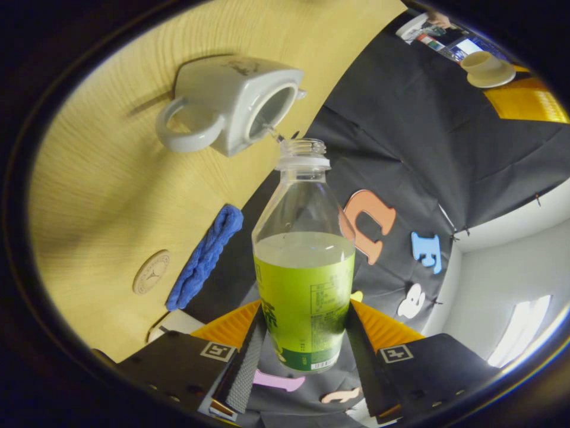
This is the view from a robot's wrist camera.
proximity winner the spot at pixel <439, 131> vs the green label near <303, 285>	The green label near <303, 285>
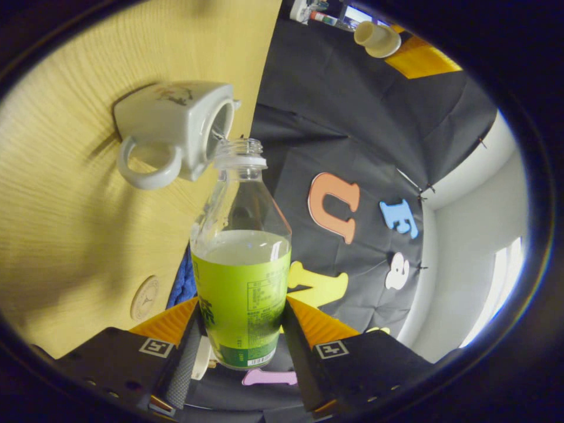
proximity winner the spot at pixel <292, 189> vs the spot at pixel <239, 184>	The spot at pixel <239, 184>
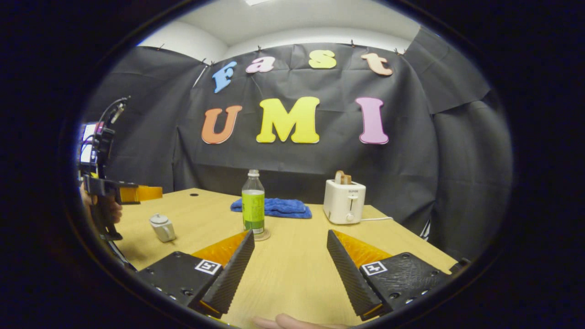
proximity winner the white toaster near <343, 201> vs the blue towel near <272, 206>	The white toaster
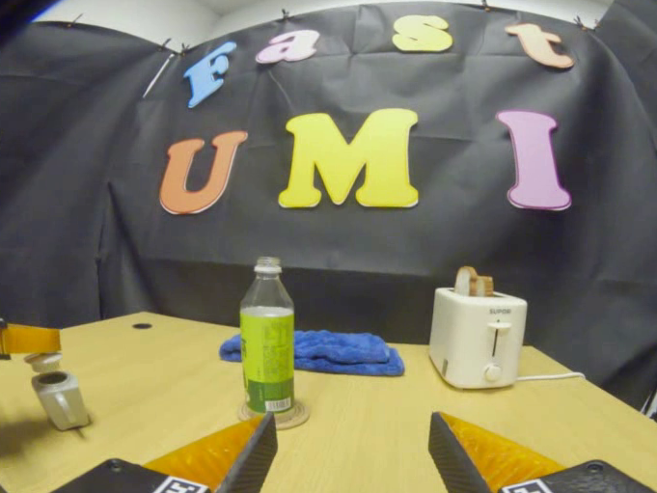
proximity winner the white toaster near <479, 338> vs the spot at pixel <476, 283>	The white toaster near <479, 338>
